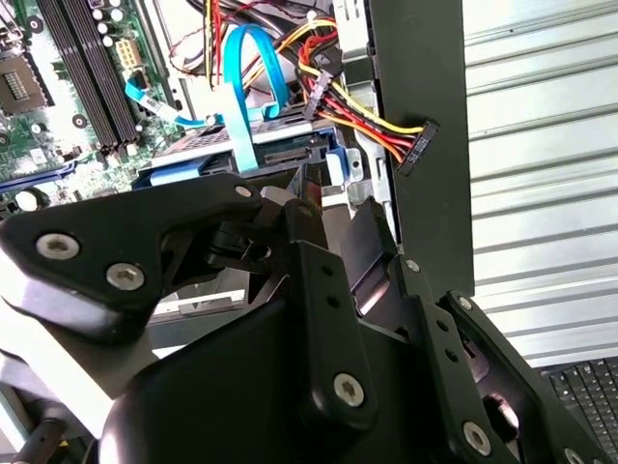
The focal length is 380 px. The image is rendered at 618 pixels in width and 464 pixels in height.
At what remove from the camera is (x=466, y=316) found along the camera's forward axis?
0.115m

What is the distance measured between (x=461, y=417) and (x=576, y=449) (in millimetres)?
33

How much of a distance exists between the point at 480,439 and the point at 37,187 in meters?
0.404

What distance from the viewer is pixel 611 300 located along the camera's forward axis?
0.419 metres

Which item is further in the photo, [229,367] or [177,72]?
[177,72]

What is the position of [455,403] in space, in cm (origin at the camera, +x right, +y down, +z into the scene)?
(2.8, 3.3, 7.3)

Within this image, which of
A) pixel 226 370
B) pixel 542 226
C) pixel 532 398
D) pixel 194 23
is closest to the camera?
pixel 226 370

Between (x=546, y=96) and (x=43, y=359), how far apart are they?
15.03 inches

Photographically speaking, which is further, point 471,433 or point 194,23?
point 194,23

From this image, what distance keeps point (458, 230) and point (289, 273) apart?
12.3 cm

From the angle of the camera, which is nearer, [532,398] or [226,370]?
[226,370]

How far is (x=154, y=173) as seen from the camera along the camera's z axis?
0.656 ft

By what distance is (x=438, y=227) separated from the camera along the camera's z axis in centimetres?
18.6

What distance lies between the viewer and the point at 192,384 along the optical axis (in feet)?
0.199

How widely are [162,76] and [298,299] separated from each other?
29.2 cm

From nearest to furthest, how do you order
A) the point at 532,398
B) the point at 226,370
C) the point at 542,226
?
the point at 226,370 → the point at 532,398 → the point at 542,226

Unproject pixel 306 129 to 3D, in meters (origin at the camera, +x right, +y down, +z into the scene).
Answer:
(-0.001, -0.051, 0.192)

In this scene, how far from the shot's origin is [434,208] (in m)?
0.182

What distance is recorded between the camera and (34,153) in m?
0.335

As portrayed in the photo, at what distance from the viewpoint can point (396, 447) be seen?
6.7 cm

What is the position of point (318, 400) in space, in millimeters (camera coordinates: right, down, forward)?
(2, 27, 61)

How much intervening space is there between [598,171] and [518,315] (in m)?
0.173

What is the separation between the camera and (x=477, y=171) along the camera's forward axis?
0.353 metres
